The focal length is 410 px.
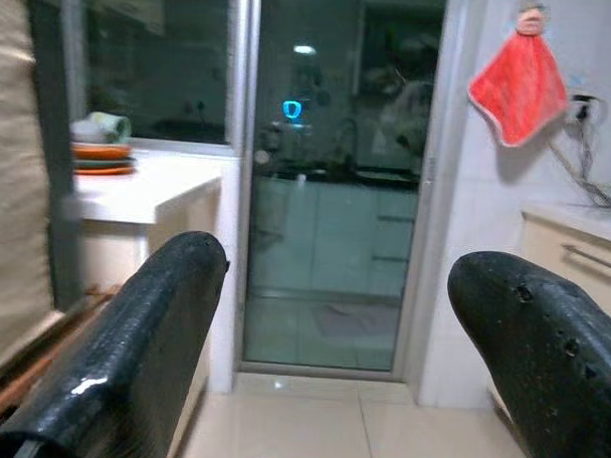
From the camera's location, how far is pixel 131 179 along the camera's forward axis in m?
0.90

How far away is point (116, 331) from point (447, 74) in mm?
1239

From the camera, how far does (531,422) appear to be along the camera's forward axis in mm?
72

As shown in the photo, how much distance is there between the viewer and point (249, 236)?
1.31 metres

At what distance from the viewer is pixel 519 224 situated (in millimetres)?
1114

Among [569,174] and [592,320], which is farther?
[569,174]

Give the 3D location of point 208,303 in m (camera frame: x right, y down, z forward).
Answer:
(-0.022, 0.017, 0.092)

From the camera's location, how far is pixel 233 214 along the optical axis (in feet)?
3.82

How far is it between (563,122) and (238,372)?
1.20 metres

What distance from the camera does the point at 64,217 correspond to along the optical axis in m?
0.54

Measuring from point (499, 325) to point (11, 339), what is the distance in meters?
0.53

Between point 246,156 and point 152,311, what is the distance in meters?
1.14

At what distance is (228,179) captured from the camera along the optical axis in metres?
1.15

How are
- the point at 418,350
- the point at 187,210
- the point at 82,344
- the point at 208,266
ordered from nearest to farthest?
the point at 82,344 → the point at 208,266 → the point at 187,210 → the point at 418,350

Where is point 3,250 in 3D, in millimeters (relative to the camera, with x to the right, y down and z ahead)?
(-321, 23, 436)

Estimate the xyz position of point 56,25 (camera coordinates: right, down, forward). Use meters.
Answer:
(-0.305, -0.249, 0.501)

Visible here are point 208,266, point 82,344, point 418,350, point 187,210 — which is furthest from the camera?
point 418,350

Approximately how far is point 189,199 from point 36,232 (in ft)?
1.30

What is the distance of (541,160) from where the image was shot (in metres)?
1.07

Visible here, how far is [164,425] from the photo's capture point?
0.224ft

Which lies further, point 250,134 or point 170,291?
point 250,134

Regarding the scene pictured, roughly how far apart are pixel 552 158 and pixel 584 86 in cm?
18.4

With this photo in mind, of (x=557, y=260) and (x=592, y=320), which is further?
(x=557, y=260)
